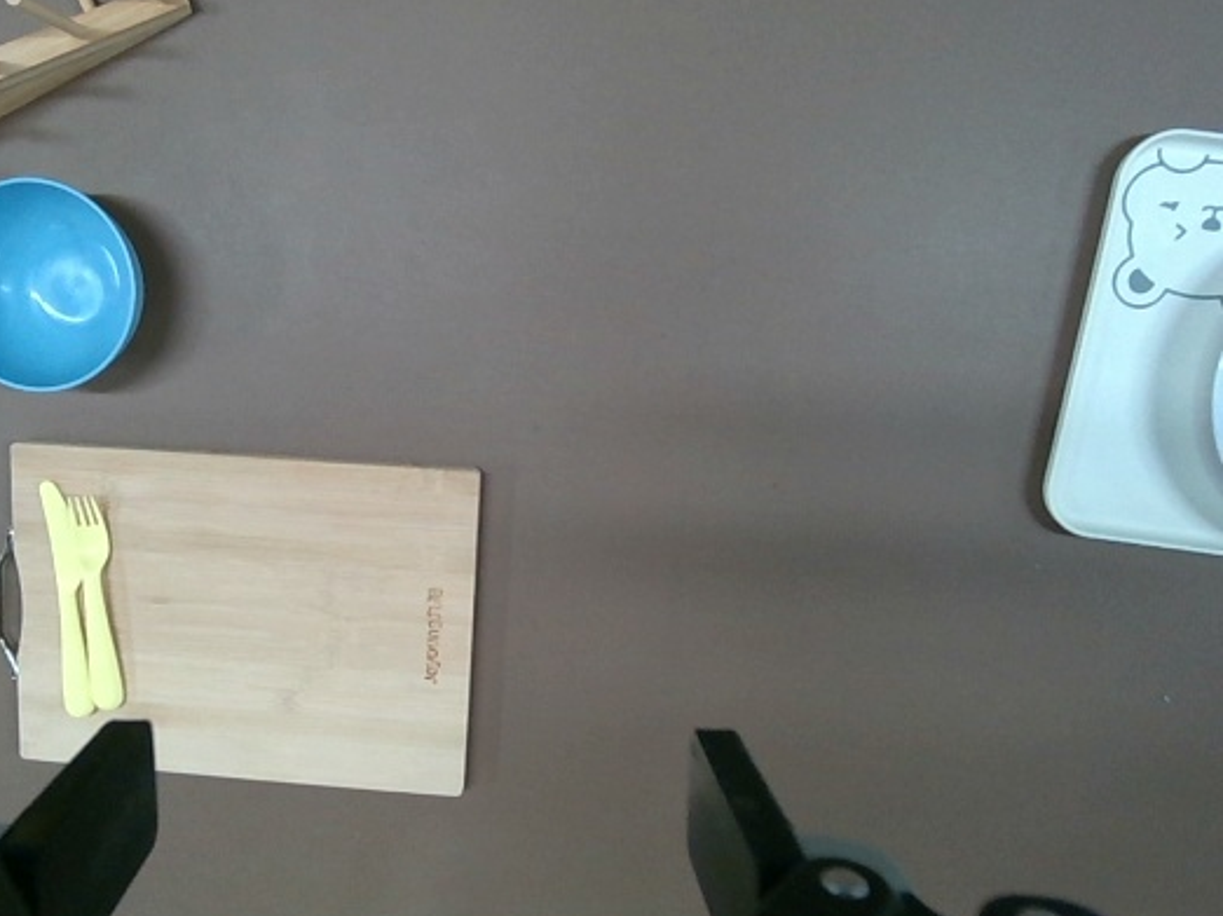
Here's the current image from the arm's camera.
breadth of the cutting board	32.5 cm
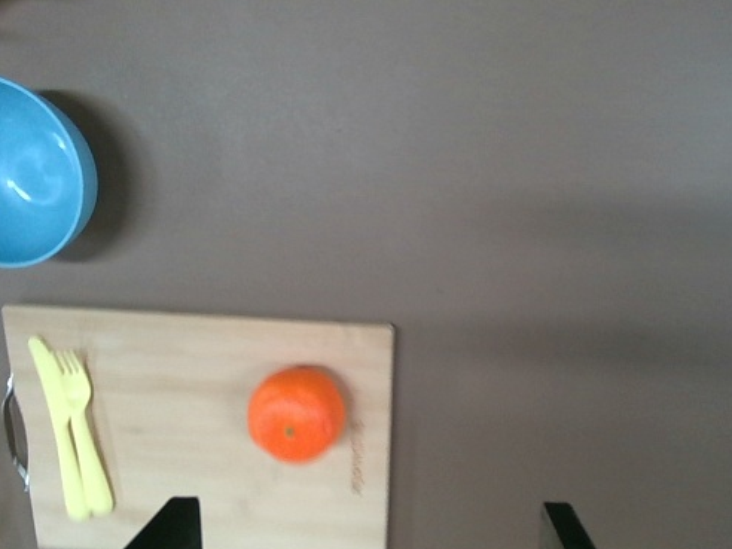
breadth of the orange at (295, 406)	7.5 cm
